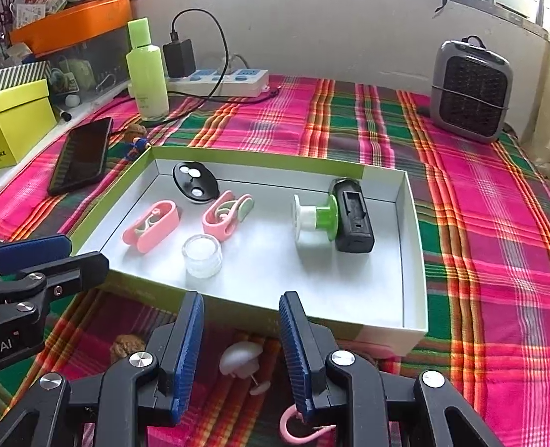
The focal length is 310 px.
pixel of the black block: x=353, y=217
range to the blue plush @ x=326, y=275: No blue plush in view.
